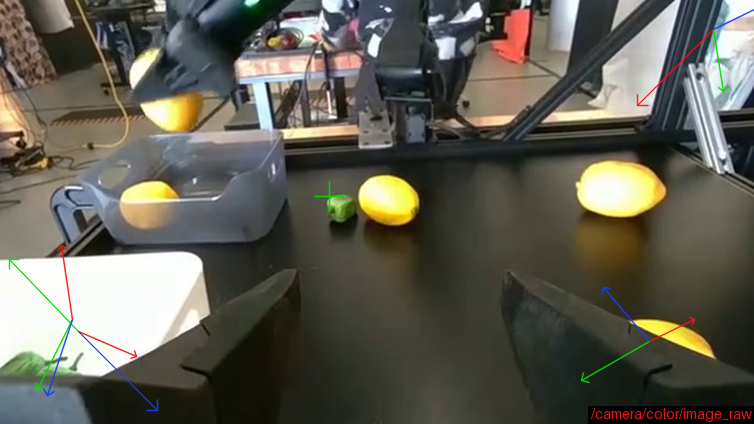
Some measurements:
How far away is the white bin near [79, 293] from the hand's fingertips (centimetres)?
28.8 centimetres.

